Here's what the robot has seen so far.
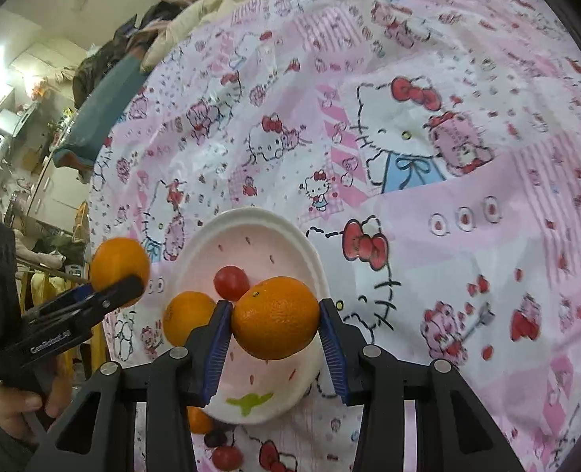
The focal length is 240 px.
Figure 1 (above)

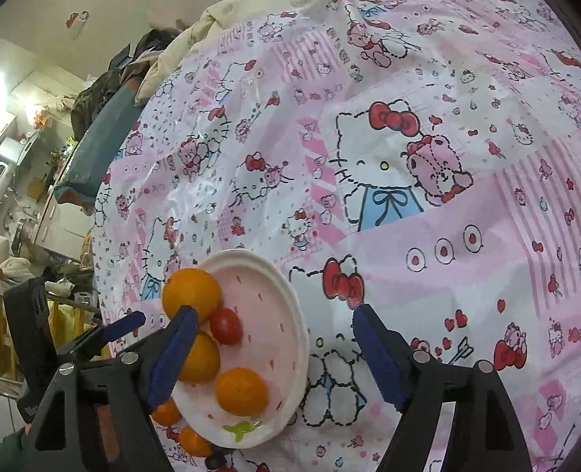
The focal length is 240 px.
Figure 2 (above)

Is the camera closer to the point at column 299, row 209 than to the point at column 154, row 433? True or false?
false
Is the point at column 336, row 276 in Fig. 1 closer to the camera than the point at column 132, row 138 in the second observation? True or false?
true
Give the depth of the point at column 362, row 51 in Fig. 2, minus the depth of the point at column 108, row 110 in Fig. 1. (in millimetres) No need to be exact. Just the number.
-190
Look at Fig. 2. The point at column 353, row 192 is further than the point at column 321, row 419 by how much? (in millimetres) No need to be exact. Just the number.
56
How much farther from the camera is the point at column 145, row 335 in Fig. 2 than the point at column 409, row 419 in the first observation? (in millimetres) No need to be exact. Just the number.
165
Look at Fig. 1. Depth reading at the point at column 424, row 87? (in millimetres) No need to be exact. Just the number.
177
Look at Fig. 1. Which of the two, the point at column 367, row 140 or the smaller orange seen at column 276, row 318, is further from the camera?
point at column 367, row 140
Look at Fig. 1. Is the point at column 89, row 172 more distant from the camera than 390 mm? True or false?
true
